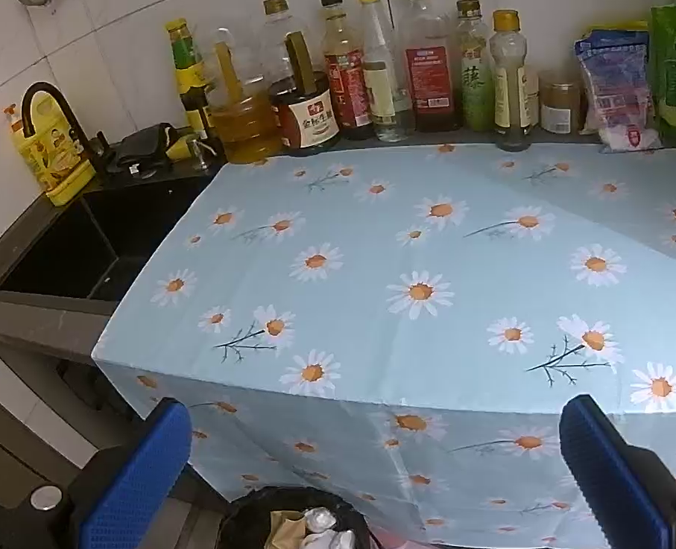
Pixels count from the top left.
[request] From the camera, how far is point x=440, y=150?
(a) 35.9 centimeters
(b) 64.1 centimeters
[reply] (b) 64.1 centimeters
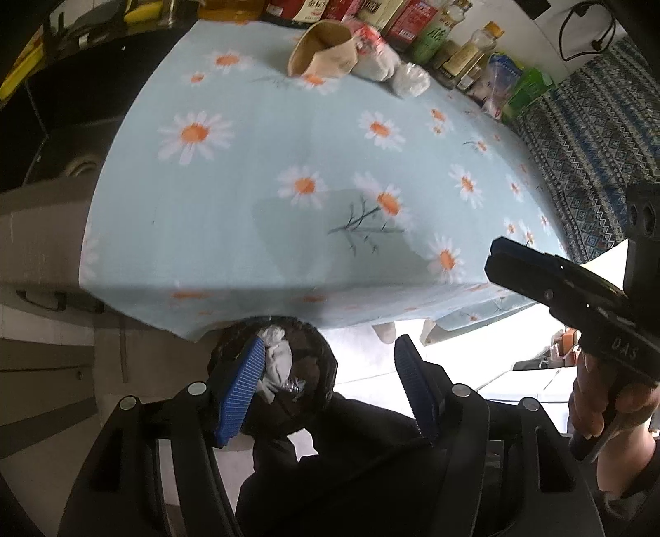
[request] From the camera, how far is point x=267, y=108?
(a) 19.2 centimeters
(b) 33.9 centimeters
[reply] (a) 19.2 centimeters
